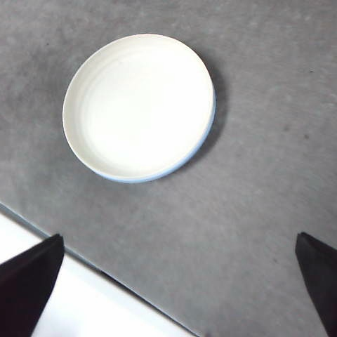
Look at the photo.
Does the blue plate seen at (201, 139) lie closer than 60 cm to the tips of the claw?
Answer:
Yes
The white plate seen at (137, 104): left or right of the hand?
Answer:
The white plate seen at (137, 104) lies to the gripper's left.
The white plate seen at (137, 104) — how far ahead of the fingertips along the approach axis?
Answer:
The remaining forward travel before the fingers are even with the white plate seen at (137, 104) is 33.1 cm.
